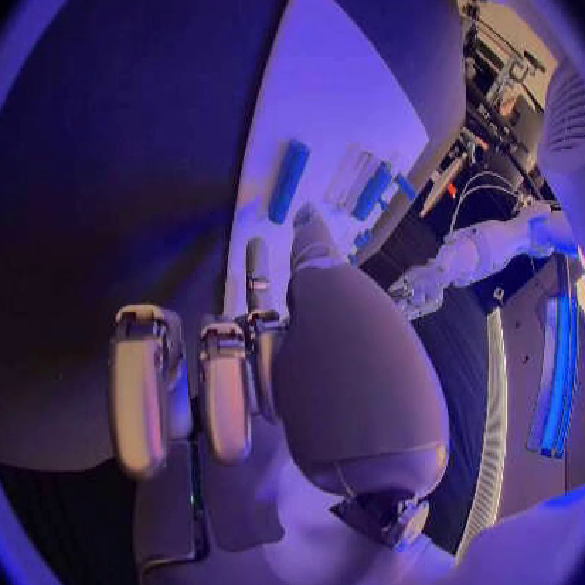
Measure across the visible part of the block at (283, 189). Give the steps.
True size ≈ 4.9 cm
Endpoints: (272, 220), (301, 142)
Size in pixels = √((301 − 272)² + (220 − 142)²) = 83 px
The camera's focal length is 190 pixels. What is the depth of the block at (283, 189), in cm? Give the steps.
Distance from the camera = focal length × true size ÷ size in pixels = 190 × 4.9 ÷ 83 = 11.2 cm
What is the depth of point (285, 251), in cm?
20.9
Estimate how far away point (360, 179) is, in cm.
18.3
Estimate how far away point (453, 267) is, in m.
0.350
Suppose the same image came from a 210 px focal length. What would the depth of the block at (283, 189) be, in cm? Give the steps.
Distance from the camera = focal length × true size ÷ size in pixels = 210 × 4.9 ÷ 83 = 12.4 cm
